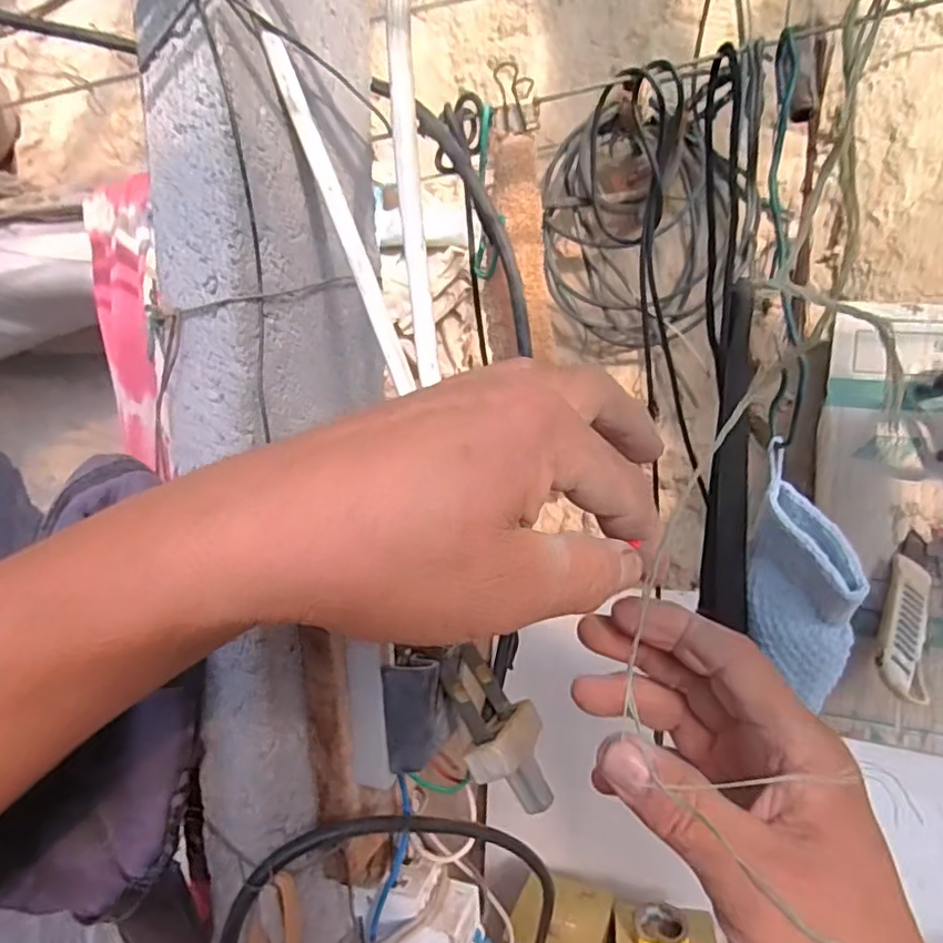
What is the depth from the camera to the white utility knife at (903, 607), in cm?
59.8
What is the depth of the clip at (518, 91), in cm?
36.4
